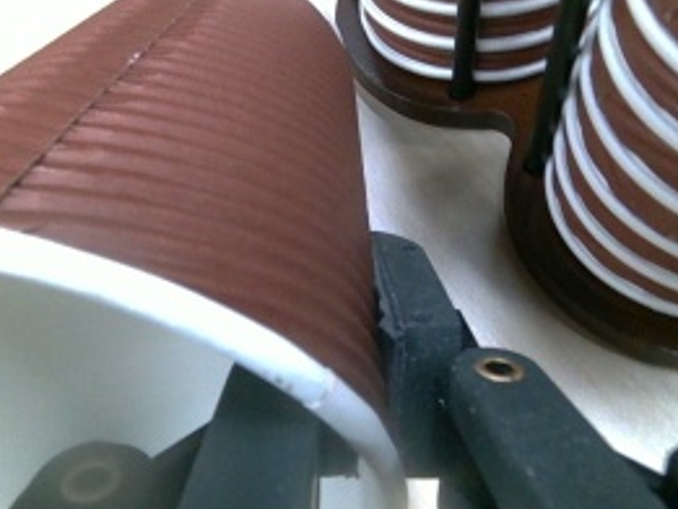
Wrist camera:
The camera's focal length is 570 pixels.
Prompt: How far does the spot at pixel x=435, y=141 lie from the point of view of this shot?
[1] 60.4 in
[2] 30.7 in
[3] 15.6 in
[4] 7.9 in
Response: 4

Prompt: Is the spot at pixel x=461, y=151 located more distant from the camera compared to the spot at pixel x=432, y=409?
[1] Yes
[2] No
Response: 1

Prompt: Is it more than 4 in from the camera to the spot at pixel x=471, y=255?
[1] Yes
[2] No
Response: 1

Prompt: Tell me the distance from the camera to the spot at pixel x=463, y=71.
[1] 12.0 in
[2] 2.6 in
[3] 4.3 in
[4] 7.2 in
Response: 4

Prompt: The spot at pixel x=435, y=237 is how far from the camera?
[1] 7.3 in
[2] 4.7 in
Response: 1

Prompt: Determine whether the spot at pixel x=359, y=19 is positioned at a distance of less than 6.4 in from the camera.
[1] Yes
[2] No
Response: 2

Prompt: How far is the spot at pixel x=463, y=71 away from the spot at pixel x=359, y=19?
[1] 2.1 in
[2] 4.0 in
[3] 1.1 in
[4] 7.4 in
Response: 1

